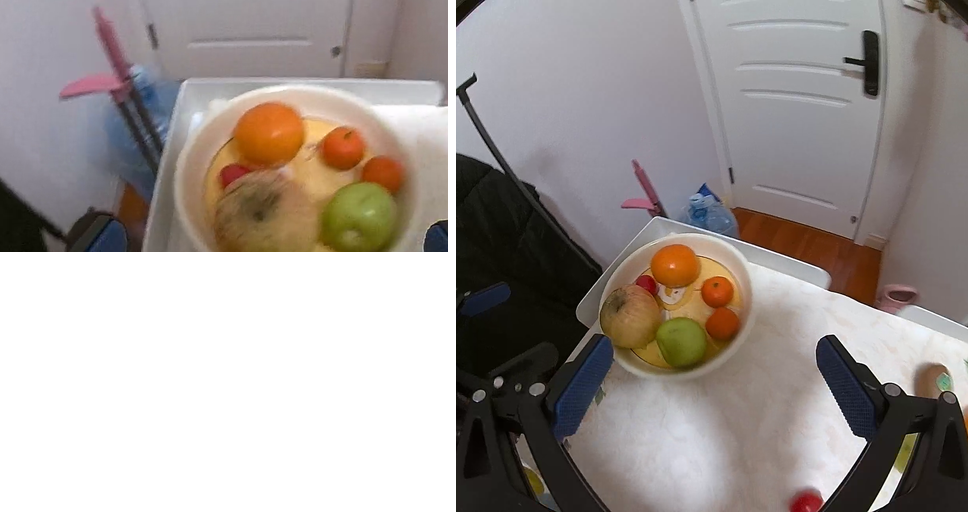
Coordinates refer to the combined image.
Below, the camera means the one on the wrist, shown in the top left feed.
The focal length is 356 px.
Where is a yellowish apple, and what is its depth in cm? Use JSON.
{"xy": [263, 228], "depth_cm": 21.8}
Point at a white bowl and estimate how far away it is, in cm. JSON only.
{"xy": [406, 222], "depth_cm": 25.2}
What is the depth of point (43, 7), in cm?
65.9
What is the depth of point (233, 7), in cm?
121.9
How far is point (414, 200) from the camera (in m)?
0.262
